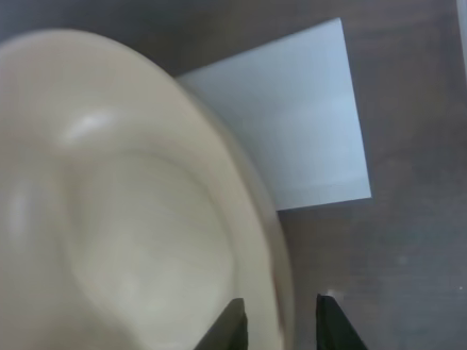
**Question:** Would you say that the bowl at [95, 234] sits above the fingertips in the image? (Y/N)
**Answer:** Y

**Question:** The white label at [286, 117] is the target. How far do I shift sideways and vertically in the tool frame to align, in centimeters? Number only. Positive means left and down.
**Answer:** (-0.6, -3.7)

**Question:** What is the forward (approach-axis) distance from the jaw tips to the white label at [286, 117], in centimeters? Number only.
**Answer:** 8.1

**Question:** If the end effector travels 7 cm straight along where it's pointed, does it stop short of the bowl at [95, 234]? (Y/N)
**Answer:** Y

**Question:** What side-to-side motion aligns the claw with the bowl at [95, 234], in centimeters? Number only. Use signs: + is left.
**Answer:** +10.4

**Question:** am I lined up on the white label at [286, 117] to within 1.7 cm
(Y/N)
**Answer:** N

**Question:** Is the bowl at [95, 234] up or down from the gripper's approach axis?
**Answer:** down

